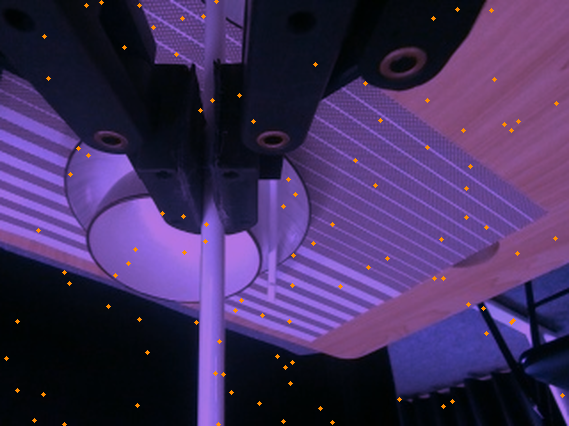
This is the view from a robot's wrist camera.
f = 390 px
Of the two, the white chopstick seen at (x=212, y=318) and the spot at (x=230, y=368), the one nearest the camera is the white chopstick seen at (x=212, y=318).
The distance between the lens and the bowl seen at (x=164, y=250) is 28.9 centimeters.
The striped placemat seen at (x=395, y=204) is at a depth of 31.9 centimeters.
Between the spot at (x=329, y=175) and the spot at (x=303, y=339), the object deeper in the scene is the spot at (x=303, y=339).
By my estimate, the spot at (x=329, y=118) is 25.9 centimeters from the camera.
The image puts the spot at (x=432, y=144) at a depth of 27.5 centimeters.
